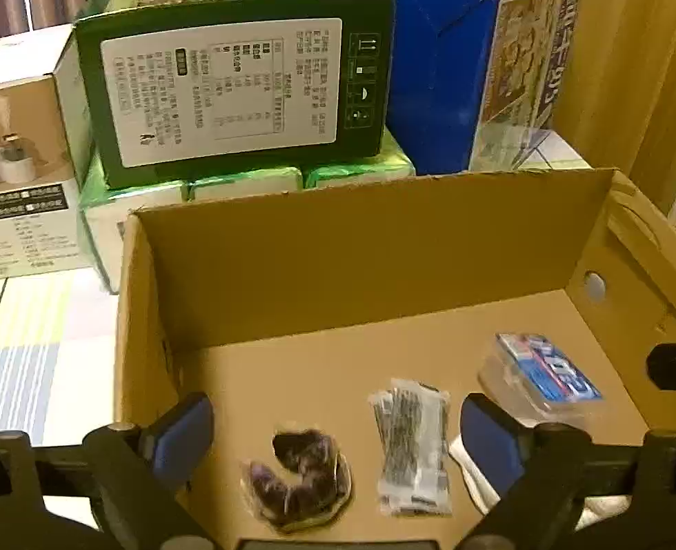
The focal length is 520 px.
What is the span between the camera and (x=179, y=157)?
0.332 metres

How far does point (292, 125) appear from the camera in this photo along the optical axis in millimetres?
338

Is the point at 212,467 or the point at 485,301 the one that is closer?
the point at 212,467

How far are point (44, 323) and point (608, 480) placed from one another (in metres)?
0.405

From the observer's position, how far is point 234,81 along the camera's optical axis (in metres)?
0.305

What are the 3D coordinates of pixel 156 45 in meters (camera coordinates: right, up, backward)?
(-0.109, 0.138, -0.275)

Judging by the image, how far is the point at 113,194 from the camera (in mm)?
333

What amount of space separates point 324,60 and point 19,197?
0.837 feet

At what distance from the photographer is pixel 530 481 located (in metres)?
0.077

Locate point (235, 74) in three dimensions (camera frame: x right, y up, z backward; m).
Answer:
(-0.064, 0.126, -0.302)

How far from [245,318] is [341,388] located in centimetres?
8.0

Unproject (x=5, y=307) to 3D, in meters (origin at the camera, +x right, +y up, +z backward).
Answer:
(-0.283, -0.027, -0.373)

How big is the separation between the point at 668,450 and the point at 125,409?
0.181 meters

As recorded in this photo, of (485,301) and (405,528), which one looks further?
(485,301)

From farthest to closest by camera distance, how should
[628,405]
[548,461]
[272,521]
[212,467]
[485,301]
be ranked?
1. [485,301]
2. [628,405]
3. [212,467]
4. [272,521]
5. [548,461]

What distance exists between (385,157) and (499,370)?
0.583 ft

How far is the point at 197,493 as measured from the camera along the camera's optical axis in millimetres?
282

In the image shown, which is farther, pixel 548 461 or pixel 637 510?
pixel 548 461

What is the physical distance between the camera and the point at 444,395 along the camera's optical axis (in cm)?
32.8

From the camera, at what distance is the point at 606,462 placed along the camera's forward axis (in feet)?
0.265

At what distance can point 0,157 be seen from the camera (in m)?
0.318

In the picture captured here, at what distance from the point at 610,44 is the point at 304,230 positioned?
59.1cm

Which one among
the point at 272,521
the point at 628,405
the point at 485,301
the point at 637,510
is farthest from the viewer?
the point at 485,301
